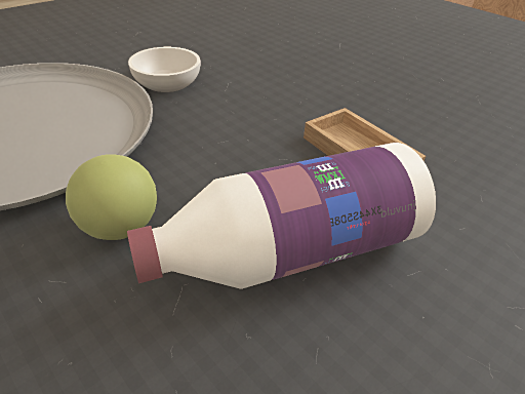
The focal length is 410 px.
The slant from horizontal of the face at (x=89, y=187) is 38°.
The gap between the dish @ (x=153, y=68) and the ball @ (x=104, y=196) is 164 millimetres.
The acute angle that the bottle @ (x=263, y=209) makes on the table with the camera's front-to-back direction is 67°.
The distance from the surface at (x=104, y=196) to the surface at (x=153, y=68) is 276 millimetres.
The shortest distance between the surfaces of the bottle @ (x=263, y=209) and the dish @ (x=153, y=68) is 207 millimetres.
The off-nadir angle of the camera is 49°.
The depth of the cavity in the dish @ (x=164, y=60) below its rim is 22 millimetres.
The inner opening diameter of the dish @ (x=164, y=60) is 70 millimetres.
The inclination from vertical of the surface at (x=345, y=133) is 90°.
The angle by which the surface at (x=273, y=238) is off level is 57°.
